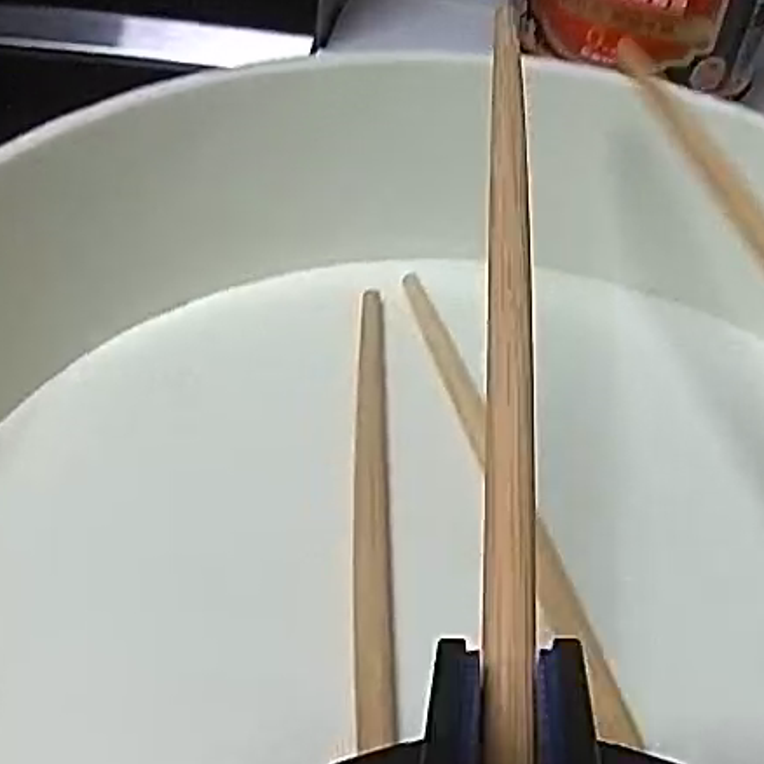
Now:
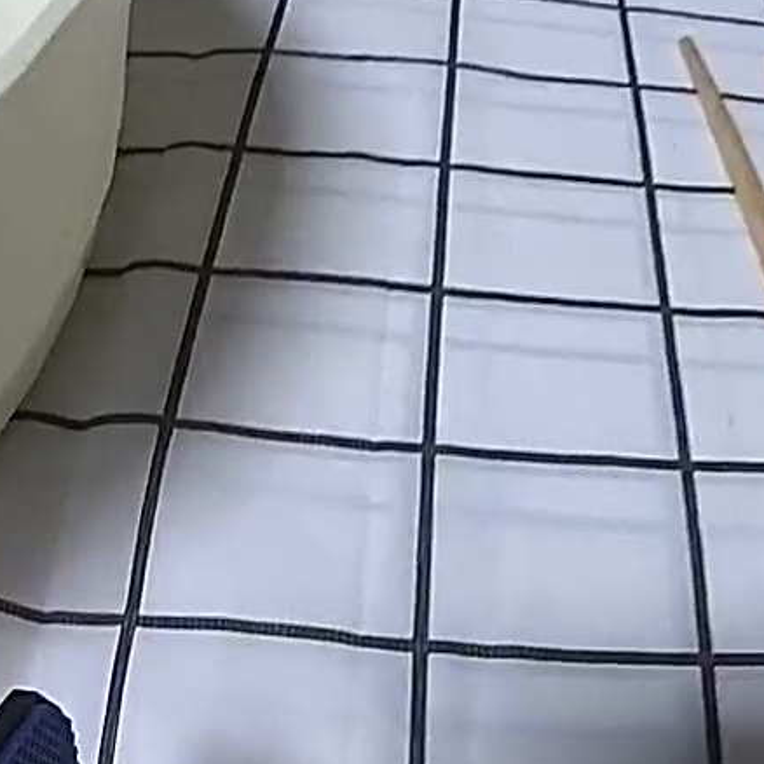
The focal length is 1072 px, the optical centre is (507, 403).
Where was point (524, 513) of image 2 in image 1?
out of view
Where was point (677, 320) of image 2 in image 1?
out of view
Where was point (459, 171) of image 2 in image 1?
out of view
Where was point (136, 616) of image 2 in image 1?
out of view
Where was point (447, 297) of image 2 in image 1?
out of view
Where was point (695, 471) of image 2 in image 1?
out of view
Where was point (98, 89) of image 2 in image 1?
out of view
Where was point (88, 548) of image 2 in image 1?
out of view
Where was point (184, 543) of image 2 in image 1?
out of view
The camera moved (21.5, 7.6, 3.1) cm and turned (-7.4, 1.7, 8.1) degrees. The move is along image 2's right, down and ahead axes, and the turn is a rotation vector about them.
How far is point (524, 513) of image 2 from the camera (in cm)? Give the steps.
Same point in image 1: out of view, so can't triangulate
Depth by eye ≈ 18.6 cm
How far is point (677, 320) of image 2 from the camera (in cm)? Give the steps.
Same point in image 1: out of view, so can't triangulate
Depth by eye ≈ 21.9 cm
